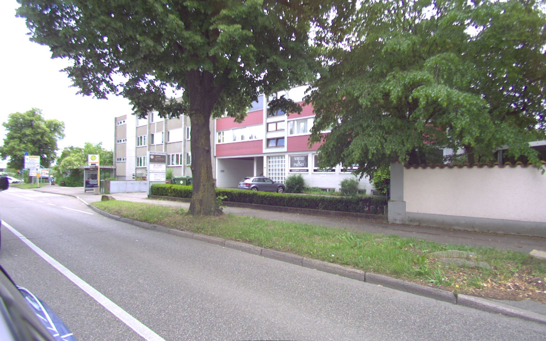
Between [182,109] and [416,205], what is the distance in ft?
28.4

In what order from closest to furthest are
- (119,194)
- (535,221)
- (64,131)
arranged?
(535,221) → (119,194) → (64,131)

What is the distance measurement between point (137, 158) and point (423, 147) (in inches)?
1821

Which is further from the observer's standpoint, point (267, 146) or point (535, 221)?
point (267, 146)

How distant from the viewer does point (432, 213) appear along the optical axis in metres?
8.11

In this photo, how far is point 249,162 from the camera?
38.2 m

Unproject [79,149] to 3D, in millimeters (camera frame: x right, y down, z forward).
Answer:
(-35194, -3714, 52727)

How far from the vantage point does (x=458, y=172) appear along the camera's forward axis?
774 centimetres

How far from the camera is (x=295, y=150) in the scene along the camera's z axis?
86.0ft

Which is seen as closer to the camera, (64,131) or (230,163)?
(230,163)

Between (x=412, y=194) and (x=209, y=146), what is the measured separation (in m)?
6.41

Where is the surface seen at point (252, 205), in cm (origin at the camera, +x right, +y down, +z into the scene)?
(-72, 161, 1289)

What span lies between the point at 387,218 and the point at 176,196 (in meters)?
12.8

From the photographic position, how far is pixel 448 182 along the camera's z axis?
25.9ft

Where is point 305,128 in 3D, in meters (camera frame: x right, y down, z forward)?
(3.41, -3.66, 26.08)

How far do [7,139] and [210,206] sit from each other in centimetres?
6319

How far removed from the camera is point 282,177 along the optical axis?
27.7 meters

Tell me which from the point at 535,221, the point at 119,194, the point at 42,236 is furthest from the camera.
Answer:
the point at 119,194

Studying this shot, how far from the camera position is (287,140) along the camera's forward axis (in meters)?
26.8

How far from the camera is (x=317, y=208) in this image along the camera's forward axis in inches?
438

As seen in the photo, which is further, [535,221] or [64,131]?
[64,131]

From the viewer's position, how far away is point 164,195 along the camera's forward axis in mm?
18526

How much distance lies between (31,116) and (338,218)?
66227 millimetres
